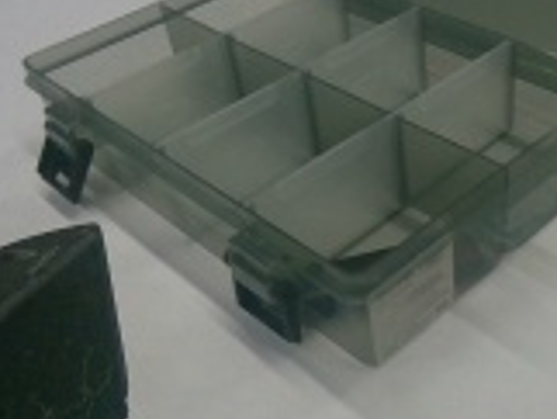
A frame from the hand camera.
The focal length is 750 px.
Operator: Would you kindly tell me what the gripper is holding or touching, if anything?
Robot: The gripper does not appear to be holding or touching anything.
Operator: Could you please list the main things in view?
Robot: A divided plastic box, a dark gripper finger, and a white surface
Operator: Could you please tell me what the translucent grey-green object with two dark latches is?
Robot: A plastic compartment box
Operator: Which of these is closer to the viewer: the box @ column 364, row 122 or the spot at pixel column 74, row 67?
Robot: the box @ column 364, row 122
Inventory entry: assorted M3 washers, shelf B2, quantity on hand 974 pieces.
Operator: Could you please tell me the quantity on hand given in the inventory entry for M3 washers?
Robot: 974 pieces
